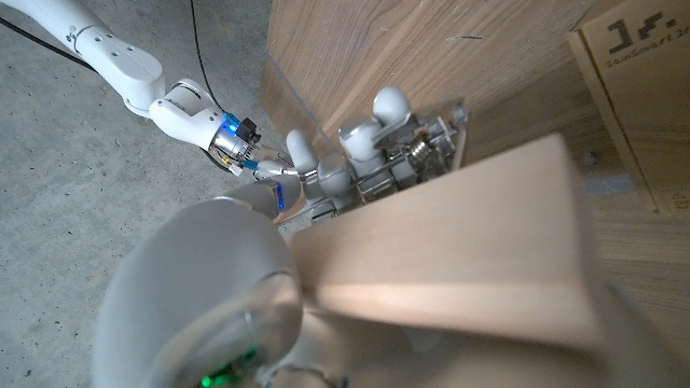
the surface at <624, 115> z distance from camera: 16.0 centimeters
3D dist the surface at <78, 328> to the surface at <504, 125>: 89.7 centimeters
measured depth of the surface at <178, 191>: 65.8 centimeters
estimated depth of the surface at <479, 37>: 24.9 centimeters
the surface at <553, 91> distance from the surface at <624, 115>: 8.7 centimeters
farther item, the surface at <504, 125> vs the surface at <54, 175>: the surface at <54, 175>
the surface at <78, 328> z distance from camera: 54.3 centimeters
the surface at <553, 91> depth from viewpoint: 23.2 centimeters
